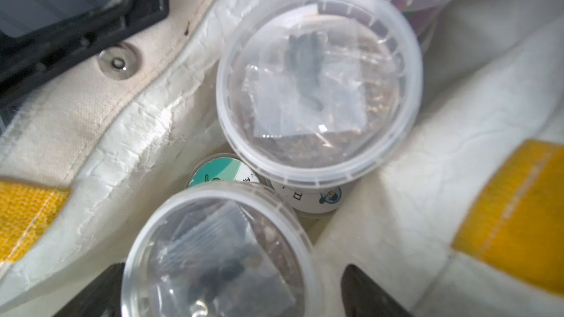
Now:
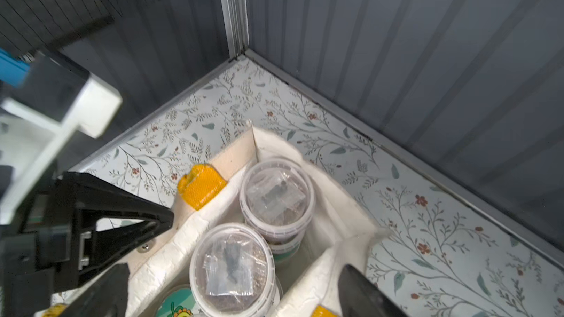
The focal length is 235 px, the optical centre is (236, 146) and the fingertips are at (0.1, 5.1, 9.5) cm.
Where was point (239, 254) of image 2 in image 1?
[321, 55]
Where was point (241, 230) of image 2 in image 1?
[324, 6]
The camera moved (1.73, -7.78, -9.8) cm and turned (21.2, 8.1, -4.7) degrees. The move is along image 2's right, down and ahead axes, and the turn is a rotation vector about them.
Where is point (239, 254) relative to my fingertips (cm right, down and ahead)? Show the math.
Match in image 1: (321, 55)
Lens distortion: small, but non-square pixels can throw off triangulation
Depth ≈ 19.2 cm
Right of the camera ≈ 0.2 cm
Down from the camera ≈ 8.3 cm
Offset = (right, down, depth) - fingertips = (0.2, 8.3, 19.2) - (0.1, 5.1, 9.5) = (0.1, 3.2, 9.7) cm
Between the fingers? no
